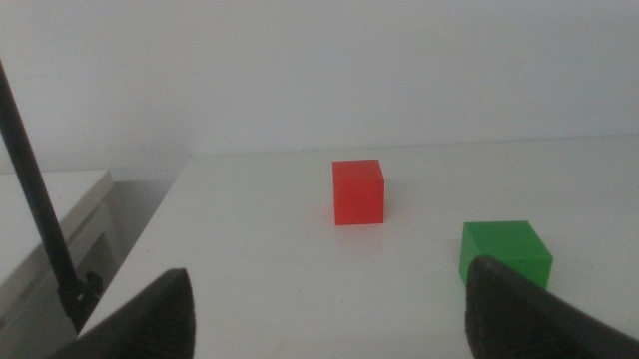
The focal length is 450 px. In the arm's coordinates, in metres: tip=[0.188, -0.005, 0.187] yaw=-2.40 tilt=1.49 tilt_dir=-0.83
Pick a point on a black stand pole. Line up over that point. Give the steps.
Black stand pole: at (40, 214)
Going straight down, the gripper lands: below the picture
Gap right in the picture ≈ -0.258 m
Gap up in the picture ≈ 0.265 m
Picture right, in the arm's axes = (cos(yaw), sin(yaw)) = (cos(-2.40), sin(-2.40)) = (-0.737, -0.675)
Picture up, in the arm's axes = (-sin(yaw), cos(yaw)) = (0.675, -0.737)
Move = gap right · picture right + gap up · picture up = -0.258 · (-0.737, -0.675) + 0.265 · (0.675, -0.737) = (0.369, -0.021) m
Target = tip + move = (0.188, -0.005) + (0.369, -0.021) = (0.557, -0.026) m
Length of the move = √(0.369² + (-0.021)²) = 0.370 m
Lined up before the move (within 0.02 m)? 0.370 ≥ 0.02, so no
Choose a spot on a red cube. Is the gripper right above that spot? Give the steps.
Red cube: at (358, 191)
Going straight down, the gripper lands: below the picture
Gap right in the picture ≈ 0.034 m
Gap up in the picture ≈ 0.317 m
Picture right, in the arm's axes = (cos(yaw), sin(yaw)) = (cos(-2.40), sin(-2.40)) = (-0.737, -0.675)
Picture up, in the arm's axes = (-sin(yaw), cos(yaw)) = (0.675, -0.737)
Move = gap right · picture right + gap up · picture up = 0.034 · (-0.737, -0.675) + 0.317 · (0.675, -0.737) = (0.189, -0.257) m
Target = tip + move = (0.188, -0.005) + (0.189, -0.257) = (0.377, -0.262) m
Length of the move = √(0.189² + (-0.257)²) = 0.319 m
Lined up (within 0.02 m)? 0.319 ≥ 0.02, so no
